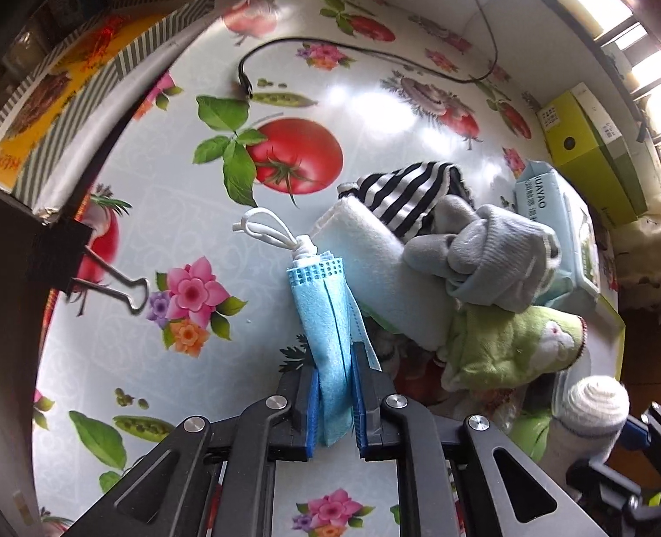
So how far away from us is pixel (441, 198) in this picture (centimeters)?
12.6 centimeters.
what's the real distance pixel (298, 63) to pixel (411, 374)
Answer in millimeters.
277 millimeters.
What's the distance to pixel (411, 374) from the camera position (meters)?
0.165 meters.
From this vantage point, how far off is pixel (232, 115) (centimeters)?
16.8 centimeters.
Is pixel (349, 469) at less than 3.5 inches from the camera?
No.
